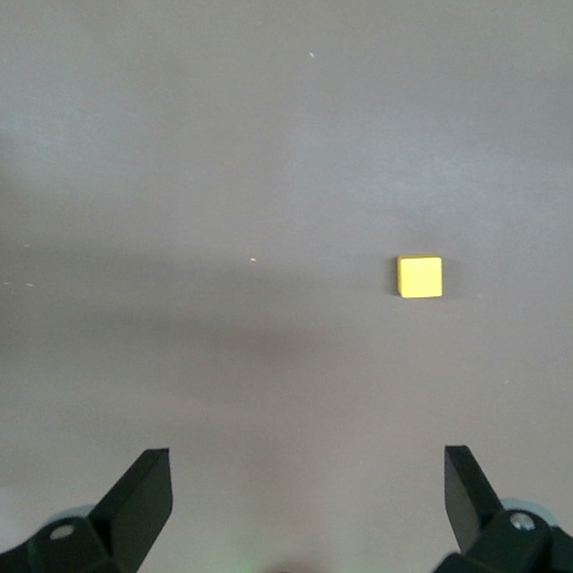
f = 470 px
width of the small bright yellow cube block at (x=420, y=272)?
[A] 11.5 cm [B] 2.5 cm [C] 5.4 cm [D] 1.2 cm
[C] 5.4 cm
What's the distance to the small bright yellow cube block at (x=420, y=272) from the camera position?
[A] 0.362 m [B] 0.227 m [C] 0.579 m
[C] 0.579 m
